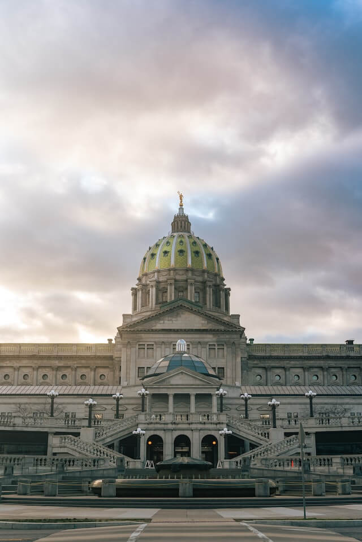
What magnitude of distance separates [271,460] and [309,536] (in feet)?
121

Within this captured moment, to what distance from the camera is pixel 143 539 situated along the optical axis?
20625 mm

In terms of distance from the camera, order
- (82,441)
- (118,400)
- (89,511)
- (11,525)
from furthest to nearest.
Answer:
(118,400), (82,441), (89,511), (11,525)

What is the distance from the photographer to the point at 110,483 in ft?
115

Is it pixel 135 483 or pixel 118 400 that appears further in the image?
pixel 118 400

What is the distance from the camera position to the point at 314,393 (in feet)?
243

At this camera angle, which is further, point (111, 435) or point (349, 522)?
point (111, 435)

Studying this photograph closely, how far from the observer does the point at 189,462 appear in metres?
41.8

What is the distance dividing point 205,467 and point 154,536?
2141 centimetres

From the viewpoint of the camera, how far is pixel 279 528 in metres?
23.8

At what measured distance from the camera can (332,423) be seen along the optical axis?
70062mm

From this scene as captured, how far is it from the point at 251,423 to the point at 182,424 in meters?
7.90

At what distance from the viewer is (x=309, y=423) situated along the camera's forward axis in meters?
70.1

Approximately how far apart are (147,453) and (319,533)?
52.9 m

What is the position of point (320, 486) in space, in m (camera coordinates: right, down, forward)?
(7.76, 11.97, 35.81)

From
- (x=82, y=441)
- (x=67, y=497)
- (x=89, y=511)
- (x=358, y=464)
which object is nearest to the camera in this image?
(x=89, y=511)

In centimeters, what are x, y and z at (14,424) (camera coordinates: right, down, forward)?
(-1798, 1663, 6994)

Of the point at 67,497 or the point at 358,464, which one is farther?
the point at 358,464

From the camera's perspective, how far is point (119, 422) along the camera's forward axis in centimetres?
7338

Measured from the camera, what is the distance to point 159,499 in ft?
108

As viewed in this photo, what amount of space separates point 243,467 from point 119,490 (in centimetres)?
2622

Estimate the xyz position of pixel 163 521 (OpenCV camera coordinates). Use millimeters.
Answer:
(-717, 10093, 25984)

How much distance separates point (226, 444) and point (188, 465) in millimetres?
32393
